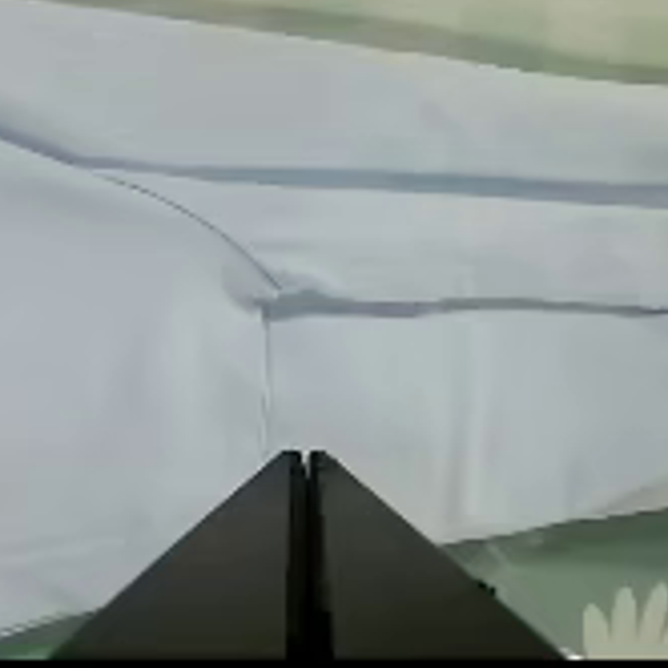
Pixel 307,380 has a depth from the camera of 31.2 cm.
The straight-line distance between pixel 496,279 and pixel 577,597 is 13.3 cm.
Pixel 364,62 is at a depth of 31.7 cm.
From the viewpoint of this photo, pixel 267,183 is 30.3 cm away.
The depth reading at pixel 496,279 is 35.0 cm.
